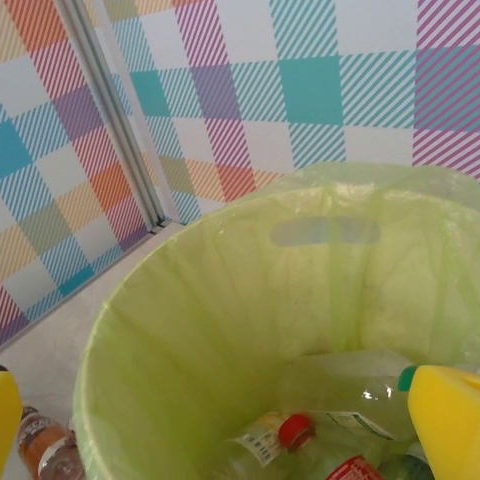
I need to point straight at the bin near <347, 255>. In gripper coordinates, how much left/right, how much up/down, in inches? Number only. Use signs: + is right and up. [+4.7, -3.4]
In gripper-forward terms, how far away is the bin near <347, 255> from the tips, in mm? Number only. 229
